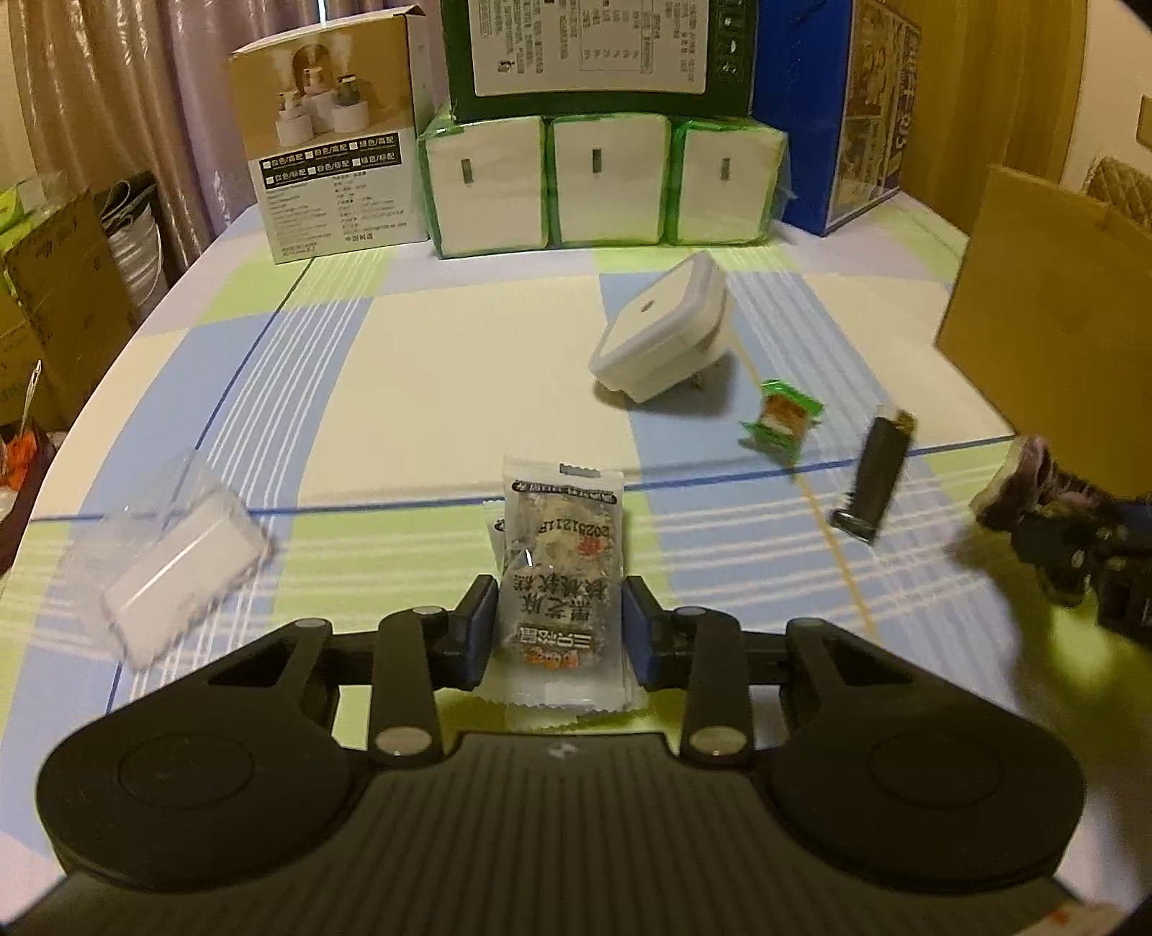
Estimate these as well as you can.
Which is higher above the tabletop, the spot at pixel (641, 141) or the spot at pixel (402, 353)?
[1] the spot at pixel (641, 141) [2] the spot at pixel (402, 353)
[1]

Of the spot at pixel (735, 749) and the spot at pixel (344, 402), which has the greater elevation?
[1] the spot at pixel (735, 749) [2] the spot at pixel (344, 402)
[1]

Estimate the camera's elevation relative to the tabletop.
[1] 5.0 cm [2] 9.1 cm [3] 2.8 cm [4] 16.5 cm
[4]

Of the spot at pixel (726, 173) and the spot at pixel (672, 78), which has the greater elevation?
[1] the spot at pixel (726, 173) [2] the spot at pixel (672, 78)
[2]

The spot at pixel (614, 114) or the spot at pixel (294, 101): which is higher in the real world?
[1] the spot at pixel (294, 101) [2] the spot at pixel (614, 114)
[1]

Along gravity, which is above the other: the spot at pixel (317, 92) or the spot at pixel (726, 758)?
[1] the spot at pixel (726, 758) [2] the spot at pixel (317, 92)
[2]

